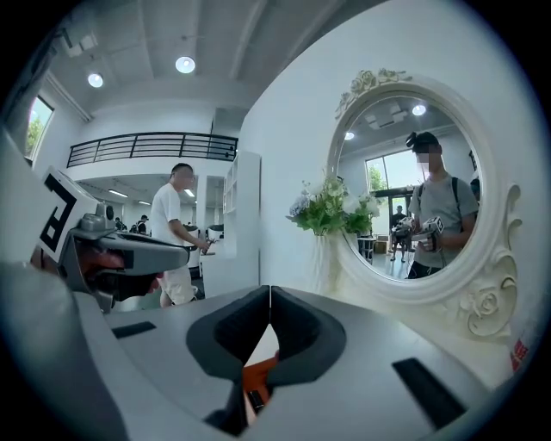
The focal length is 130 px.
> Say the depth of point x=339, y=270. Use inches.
approximately 15.8 in
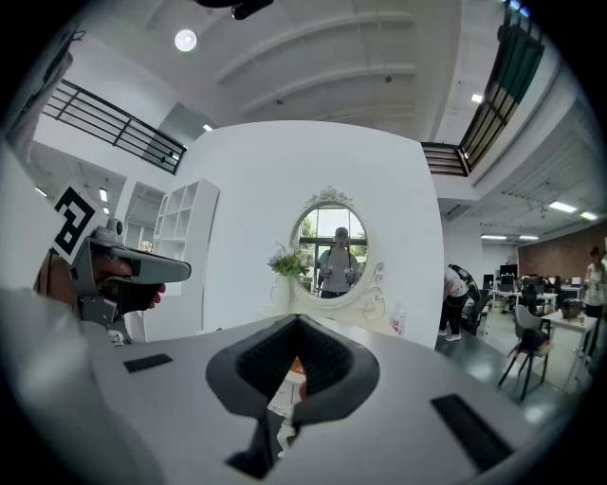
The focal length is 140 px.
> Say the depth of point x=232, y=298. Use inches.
approximately 43.0 in
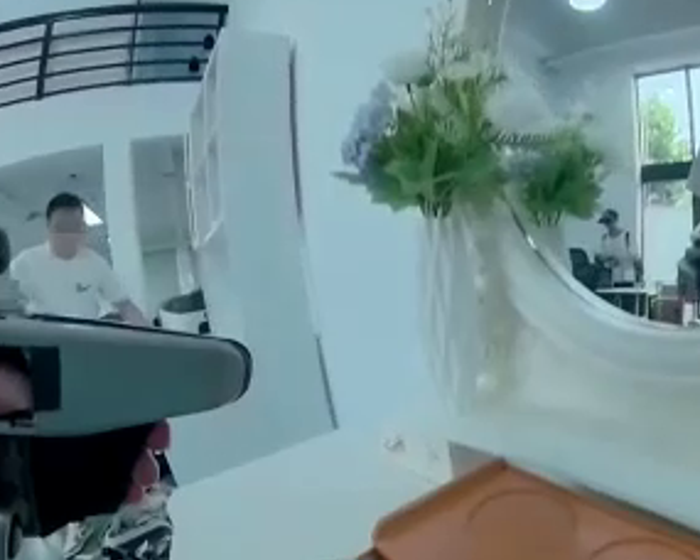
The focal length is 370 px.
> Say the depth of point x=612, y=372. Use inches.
approximately 11.2 in
